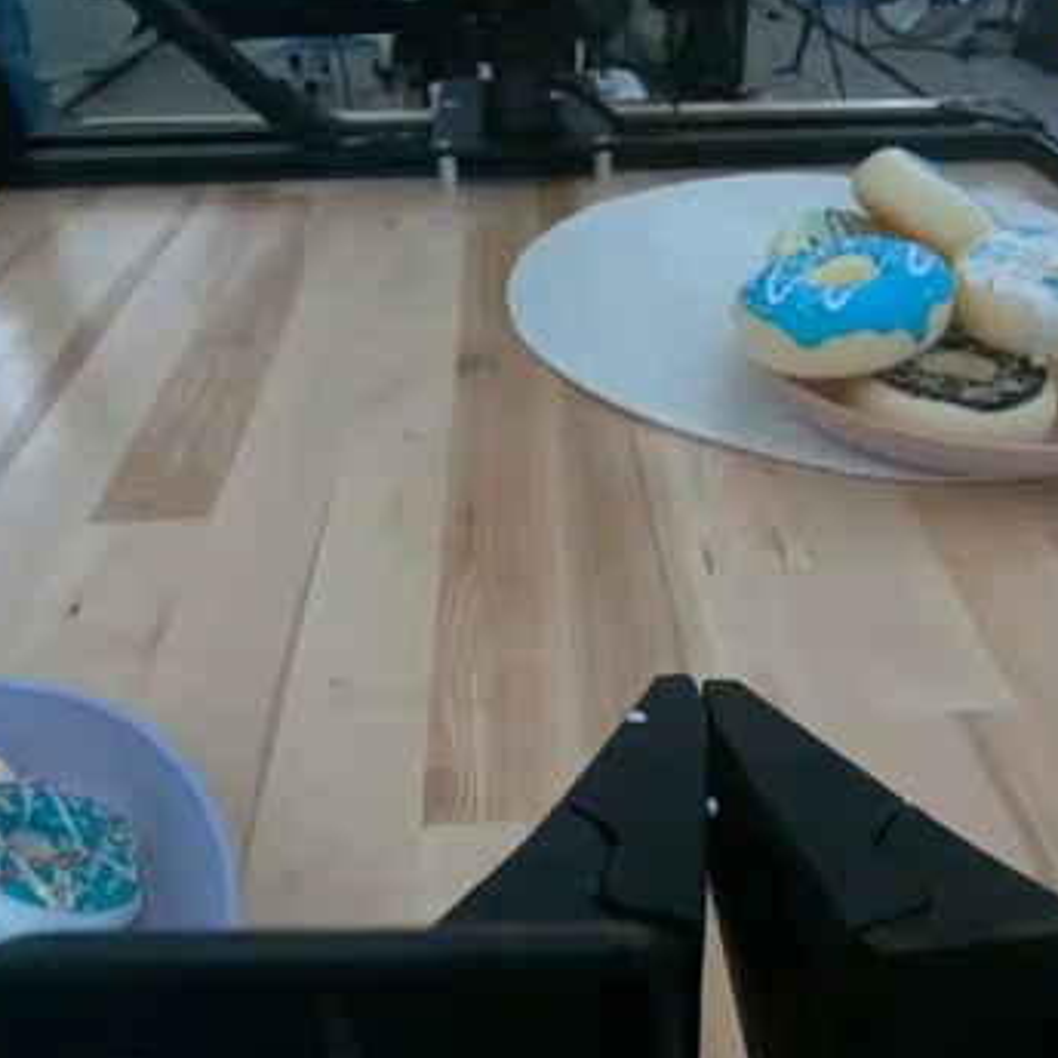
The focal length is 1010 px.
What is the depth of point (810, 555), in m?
0.354
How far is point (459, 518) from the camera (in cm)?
37.2
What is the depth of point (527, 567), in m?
0.348
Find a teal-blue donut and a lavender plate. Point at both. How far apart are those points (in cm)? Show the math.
Teal-blue donut: at (884, 306), depth: about 37.1 cm
Lavender plate: at (69, 739), depth: about 26.4 cm
Difference across the image: about 28.3 cm
Depth difference = 37.1 - 26.4 = 10.7 cm
Total distance = sqrt(difference across the image^2 + depth difference^2) = sqrt(28.3^2 + 10.7^2) = 30.3 cm
